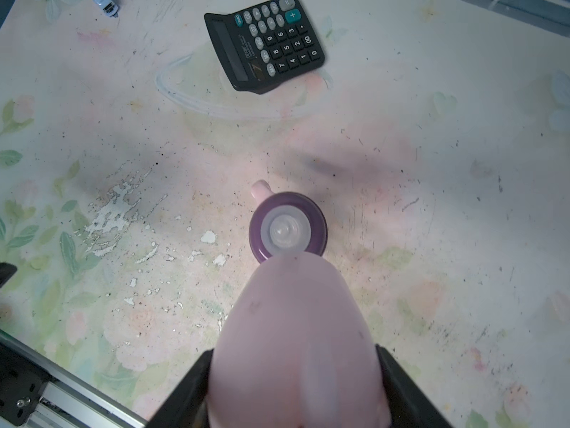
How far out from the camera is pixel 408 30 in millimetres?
372

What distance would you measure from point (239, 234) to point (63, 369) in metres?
0.306

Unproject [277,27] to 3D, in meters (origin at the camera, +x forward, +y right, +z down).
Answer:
(0.365, -0.010, -0.256)

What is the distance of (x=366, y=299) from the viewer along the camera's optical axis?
0.321m

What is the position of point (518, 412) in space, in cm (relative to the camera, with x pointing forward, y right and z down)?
(29.1, 29.6, 23.5)

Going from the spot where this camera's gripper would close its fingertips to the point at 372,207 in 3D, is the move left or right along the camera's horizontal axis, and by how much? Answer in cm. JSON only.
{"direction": "right", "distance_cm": 12.1}

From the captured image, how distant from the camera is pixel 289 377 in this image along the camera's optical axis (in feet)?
0.212

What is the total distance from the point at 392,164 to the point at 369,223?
8.5 cm

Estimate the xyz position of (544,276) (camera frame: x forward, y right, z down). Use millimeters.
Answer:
(309, 344, 77)

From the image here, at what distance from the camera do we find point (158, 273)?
0.346 meters

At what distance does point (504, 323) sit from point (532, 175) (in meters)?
0.193

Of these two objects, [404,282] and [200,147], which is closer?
[404,282]

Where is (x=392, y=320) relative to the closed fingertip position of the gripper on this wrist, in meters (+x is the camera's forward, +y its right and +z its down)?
(0.222, 0.141, 0.079)

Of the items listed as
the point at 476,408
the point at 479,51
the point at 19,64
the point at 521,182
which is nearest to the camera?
the point at 476,408

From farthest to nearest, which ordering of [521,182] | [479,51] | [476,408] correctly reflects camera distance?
[479,51], [521,182], [476,408]

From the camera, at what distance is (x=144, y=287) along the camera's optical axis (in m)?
0.345

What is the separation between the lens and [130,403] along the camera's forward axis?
326 millimetres

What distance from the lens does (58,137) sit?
385 millimetres

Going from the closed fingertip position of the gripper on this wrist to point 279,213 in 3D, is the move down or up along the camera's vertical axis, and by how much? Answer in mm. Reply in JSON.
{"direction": "up", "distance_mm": 54}

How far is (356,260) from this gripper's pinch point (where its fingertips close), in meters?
0.255

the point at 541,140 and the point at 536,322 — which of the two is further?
the point at 541,140

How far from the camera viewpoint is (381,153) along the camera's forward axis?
348mm

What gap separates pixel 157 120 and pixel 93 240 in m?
0.194

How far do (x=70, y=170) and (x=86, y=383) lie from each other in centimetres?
29.2

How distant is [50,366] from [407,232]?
1.752 ft

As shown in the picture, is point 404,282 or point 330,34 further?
point 330,34

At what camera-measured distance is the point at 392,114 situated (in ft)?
1.164
